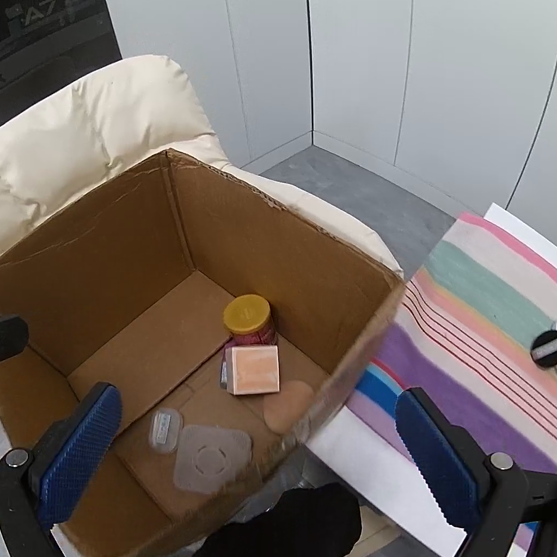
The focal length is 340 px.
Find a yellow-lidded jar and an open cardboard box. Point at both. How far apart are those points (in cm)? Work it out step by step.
Yellow-lidded jar: at (247, 318), depth ~ 38.9 cm
Open cardboard box: at (81, 276), depth ~ 36.3 cm
Offset in the image plane ~ 20.4 cm
Depth offset = 38.9 - 36.3 = 2.6 cm
Total distance = sqrt(offset in the image plane**2 + depth offset**2) = sqrt(20.4**2 + 2.6**2) = 20.6 cm
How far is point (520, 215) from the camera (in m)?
0.847
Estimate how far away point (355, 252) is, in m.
0.245
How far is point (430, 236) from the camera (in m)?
1.064
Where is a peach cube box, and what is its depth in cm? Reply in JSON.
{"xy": [255, 369], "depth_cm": 35.4}
